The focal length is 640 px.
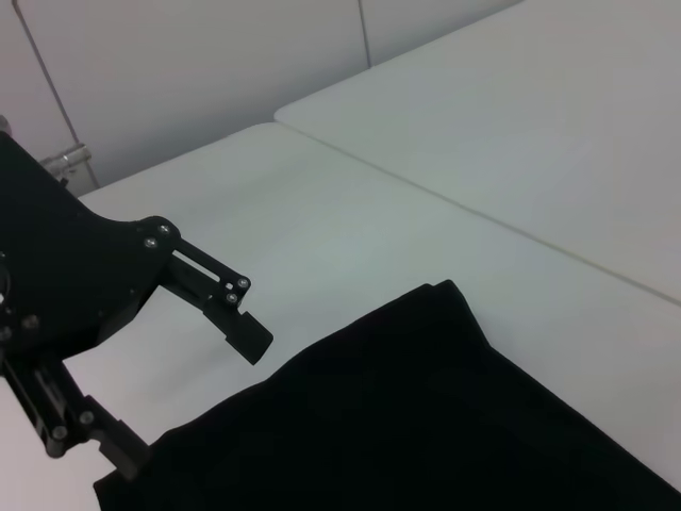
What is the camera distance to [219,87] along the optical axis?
0.825 m

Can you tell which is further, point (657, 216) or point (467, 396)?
point (657, 216)

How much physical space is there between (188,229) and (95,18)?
294 mm

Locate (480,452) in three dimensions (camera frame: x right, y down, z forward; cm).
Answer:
(6.9, 10.1, 33.5)

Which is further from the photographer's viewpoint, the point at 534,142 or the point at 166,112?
the point at 166,112

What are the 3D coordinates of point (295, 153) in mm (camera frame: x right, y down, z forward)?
(-57, -115, 706)

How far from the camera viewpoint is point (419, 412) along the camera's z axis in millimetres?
364

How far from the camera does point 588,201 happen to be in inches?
20.37

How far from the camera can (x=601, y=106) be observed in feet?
2.141

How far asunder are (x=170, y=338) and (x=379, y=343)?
16.0cm

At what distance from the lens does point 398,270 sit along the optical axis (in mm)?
488

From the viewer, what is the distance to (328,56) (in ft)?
2.916

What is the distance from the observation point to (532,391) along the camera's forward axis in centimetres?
36.3

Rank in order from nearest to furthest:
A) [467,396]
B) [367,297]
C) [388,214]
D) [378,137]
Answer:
[467,396] → [367,297] → [388,214] → [378,137]

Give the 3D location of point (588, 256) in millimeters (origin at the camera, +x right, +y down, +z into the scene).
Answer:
(172, -2, 461)

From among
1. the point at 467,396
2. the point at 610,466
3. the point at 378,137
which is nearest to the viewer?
the point at 610,466

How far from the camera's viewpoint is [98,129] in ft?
2.523

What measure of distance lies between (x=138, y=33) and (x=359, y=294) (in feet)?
1.539

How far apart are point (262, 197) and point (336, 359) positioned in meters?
0.266

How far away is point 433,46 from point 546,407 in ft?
2.217

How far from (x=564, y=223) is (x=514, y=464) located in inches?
9.15

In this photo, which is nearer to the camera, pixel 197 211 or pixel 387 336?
pixel 387 336

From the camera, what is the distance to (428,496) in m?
0.320
